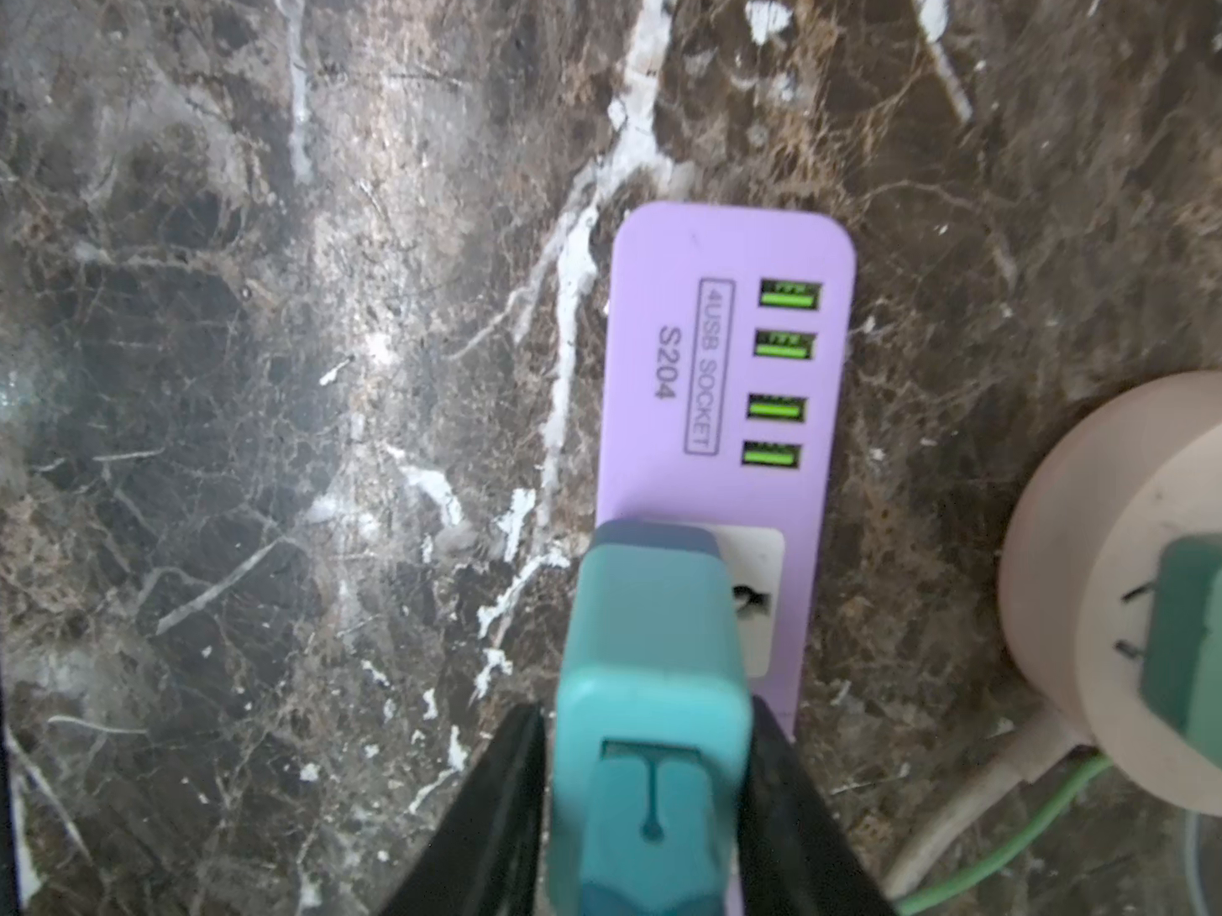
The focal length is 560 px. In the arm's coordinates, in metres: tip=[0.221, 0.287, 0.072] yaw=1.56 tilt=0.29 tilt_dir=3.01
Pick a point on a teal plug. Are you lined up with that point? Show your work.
Teal plug: pixel (656, 714)
Where the gripper would land: (622, 560)
Gap right in the picture: about 0.003 m
Gap up in the picture: about 0.014 m, ignoring height (the point only appears below the landing spot because of the viewpoint)
Picture right, in the arm's axes = (cos(yaw), sin(yaw)) = (cos(1.56), sin(1.56)) = (0.011, 1.000)
Picture up, in the arm's axes = (-sin(yaw), cos(yaw)) = (-1.000, 0.011)
Move = gap right * picture right + gap up * picture up = 0.003 * (0.011, 1.000) + 0.014 * (-1.000, 0.011) = (-0.014, 0.003) m
Target = tip + move = (0.221, 0.287) + (-0.014, 0.003) = (0.207, 0.290) m
Length of the move = sqrt((-0.014)^2 + 0.003^2) = 0.014 m
Lined up (within 0.02 m)? 0.014 < 0.02, so yes
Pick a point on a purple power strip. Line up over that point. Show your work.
Purple power strip: pixel (695, 256)
Where the gripper would land: (622, 560)
Gap right in the picture: about 0.014 m
Gap up in the picture: about 0.073 m
Picture right, in the arm's axes = (cos(yaw), sin(yaw)) = (cos(1.56), sin(1.56)) = (0.011, 1.000)
Picture up, in the arm's axes = (-sin(yaw), cos(yaw)) = (-1.000, 0.011)
Move = gap right * picture right + gap up * picture up = 0.014 * (0.011, 1.000) + 0.073 * (-1.000, 0.011) = (-0.073, 0.015) m
Target = tip + move = (0.221, 0.287) + (-0.073, 0.015) = (0.148, 0.302) m
Length of the move = sqrt((-0.073)^2 + 0.015^2) = 0.075 m
Lined up before moving (within 0.02 m)? 0.075 >= 0.02, so no
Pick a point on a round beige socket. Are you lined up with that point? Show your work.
Round beige socket: pixel (1210, 452)
Where the gripper would land: (622, 560)
Gap right in the picture: about 0.127 m
Gap up in the picture: about 0.035 m
Picture right, in the arm's axes = (cos(yaw), sin(yaw)) = (cos(1.56), sin(1.56)) = (0.011, 1.000)
Picture up, in the arm's axes = (-sin(yaw), cos(yaw)) = (-1.000, 0.011)
Move = gap right * picture right + gap up * picture up = 0.127 * (0.011, 1.000) + 0.035 * (-1.000, 0.011) = (-0.034, 0.127) m
Target = tip + move = (0.221, 0.287) + (-0.034, 0.127) = (0.187, 0.414) m
Length of the move = sqrt((-0.034)^2 + 0.127^2) = 0.131 m
Lined up (within 0.02 m)? 0.131 >= 0.02, so no
